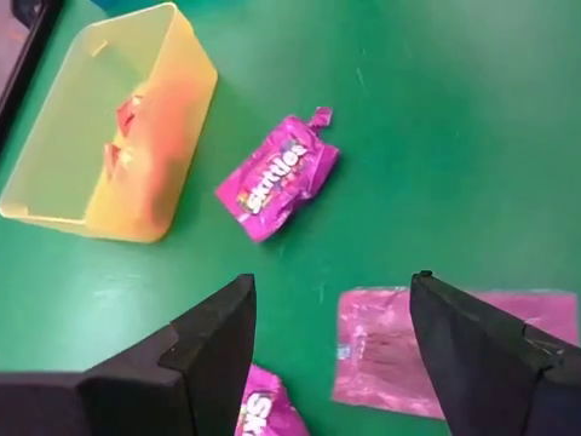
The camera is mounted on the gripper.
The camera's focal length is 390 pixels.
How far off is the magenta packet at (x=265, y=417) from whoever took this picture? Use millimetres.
206

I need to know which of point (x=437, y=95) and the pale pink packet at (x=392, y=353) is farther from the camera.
point (x=437, y=95)

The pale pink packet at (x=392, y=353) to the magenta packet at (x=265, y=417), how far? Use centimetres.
7.5

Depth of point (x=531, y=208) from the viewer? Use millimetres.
197

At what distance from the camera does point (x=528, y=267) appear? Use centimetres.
18.9

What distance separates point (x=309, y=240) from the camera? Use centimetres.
24.9

